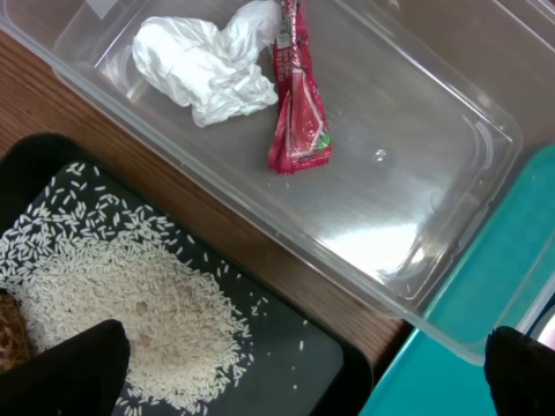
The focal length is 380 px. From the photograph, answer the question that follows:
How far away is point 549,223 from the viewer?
11.40 inches

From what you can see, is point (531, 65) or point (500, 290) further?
point (500, 290)

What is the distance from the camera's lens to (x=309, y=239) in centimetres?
28.0

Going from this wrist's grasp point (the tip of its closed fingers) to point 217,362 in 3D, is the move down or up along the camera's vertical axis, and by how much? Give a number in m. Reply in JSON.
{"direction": "down", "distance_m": 0.076}

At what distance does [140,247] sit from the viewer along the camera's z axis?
0.272m

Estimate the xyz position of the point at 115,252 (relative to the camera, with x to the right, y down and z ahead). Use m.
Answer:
(-0.112, 0.031, 0.271)

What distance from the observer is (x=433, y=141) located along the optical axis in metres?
0.289

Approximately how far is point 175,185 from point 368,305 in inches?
6.65

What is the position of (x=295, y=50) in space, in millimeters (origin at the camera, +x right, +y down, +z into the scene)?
(12, -100, 238)

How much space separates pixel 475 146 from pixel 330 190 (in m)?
0.126

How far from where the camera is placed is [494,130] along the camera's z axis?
0.291m

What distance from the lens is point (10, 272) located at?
0.268 meters

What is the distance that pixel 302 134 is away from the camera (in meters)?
0.254

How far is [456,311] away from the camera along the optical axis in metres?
0.282

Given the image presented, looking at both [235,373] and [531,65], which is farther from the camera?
[235,373]

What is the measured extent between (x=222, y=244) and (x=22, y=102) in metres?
0.172

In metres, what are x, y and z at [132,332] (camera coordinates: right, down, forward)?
(-0.100, 0.086, 0.268)

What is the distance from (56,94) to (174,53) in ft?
0.365

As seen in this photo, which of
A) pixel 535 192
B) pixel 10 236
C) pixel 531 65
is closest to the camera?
pixel 531 65

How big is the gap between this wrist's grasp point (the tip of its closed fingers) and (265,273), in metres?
0.185

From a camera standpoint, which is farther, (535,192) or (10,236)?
(535,192)

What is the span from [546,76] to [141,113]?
274mm

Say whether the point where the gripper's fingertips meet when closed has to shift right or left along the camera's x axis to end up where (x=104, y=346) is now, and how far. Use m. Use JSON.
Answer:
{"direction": "left", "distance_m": 0.046}

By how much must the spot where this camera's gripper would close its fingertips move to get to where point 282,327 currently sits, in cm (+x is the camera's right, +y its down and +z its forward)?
(-0.3, 5.4, 18.0)

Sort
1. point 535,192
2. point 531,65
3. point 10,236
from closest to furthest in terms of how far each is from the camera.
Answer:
point 531,65, point 10,236, point 535,192

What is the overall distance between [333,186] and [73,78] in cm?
17.6

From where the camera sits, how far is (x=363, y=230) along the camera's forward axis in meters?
0.282
